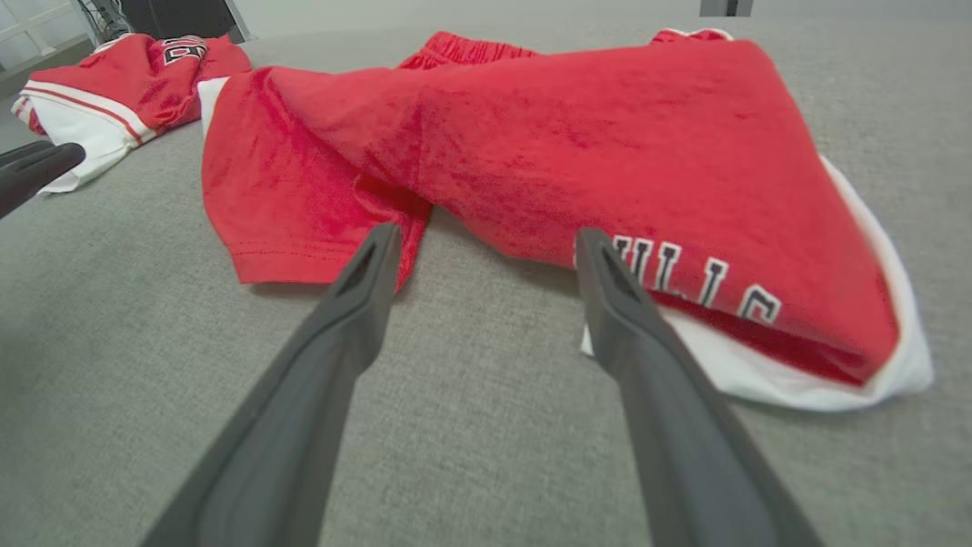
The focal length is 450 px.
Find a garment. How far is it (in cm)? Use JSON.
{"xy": [642, 140], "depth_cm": 14.4}
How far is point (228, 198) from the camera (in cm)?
22.0
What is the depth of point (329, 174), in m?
0.216
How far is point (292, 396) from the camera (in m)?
0.065
